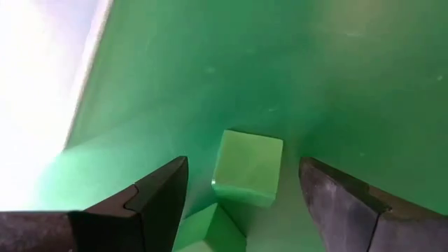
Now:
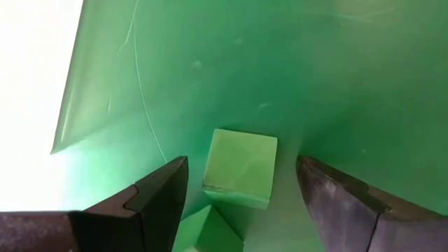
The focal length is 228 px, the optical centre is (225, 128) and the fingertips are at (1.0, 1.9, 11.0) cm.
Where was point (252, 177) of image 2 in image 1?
[259, 175]
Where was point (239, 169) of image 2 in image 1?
[246, 168]
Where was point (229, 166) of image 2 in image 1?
[238, 165]
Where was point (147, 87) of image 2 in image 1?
[160, 89]
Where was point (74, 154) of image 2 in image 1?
[86, 151]
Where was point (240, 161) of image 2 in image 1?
[247, 161]
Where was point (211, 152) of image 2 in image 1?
[221, 151]
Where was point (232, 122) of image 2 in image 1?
[240, 124]
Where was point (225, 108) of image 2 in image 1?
[234, 112]
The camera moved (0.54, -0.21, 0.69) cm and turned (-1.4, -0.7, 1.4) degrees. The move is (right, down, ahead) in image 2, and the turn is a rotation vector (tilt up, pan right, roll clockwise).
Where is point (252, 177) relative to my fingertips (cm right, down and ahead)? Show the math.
Same point in image 1: (259, 175)
Lens distortion: small
With the camera's turn undone = (259, 175) rotated by (1.4, 0.7, -1.4) degrees = (263, 168)
Disparity in x = 263 - 252 = 11 px
Pixels from centre = 263 - 225 = 38 px
Depth = (focal length * move right - pixels from centre * move ahead) / disparity = (228 * 0.54 - 38 * 0.69) / 11 = (123.12 - 26.22) / 11 = 96.9 / 11 = 8.8 cm
Right of the camera = (x - centre x) * depth / focal length = (252 - 225) * 8.8 / 228 = 1.0 cm
Down from the camera = (y - centre y) * depth / focal length = (177 - 128) * 8.8 / 228 = 1.9 cm
From the fingertips = (right, down, depth) - fingertips = (1.0, 1.9, 8.8) - (1.0, 1.9, 11.0) = (0.0, 0.0, -2.2) cm
Between the fingers? yes
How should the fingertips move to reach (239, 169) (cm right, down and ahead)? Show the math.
Same point in image 1: (246, 168)
Lens distortion: small
With the camera's turn undone = (246, 168) rotated by (1.4, 0.7, -1.4) degrees = (250, 162)
Disparity in x = 250 - 239 = 11 px
Pixels from centre = 250 - 225 = 25 px
Depth = (focal length * move right - pixels from centre * move ahead) / disparity = (228 * 0.54 - 25 * 0.69) / 11 = (123.12 - 17.25) / 11 = 105.87 / 11 = 9.6 cm
Right of the camera = (x - centre x) * depth / focal length = (239 - 225) * 9.6 / 228 = 0.6 cm
Down from the camera = (y - centre y) * depth / focal length = (169 - 128) * 9.6 / 228 = 1.7 cm
From the fingertips = (right, down, depth) - fingertips = (0.6, 1.7, 9.6) - (1.0, 1.9, 11.0) = (-0.4, -0.2, -1.4) cm
Between the fingers? yes
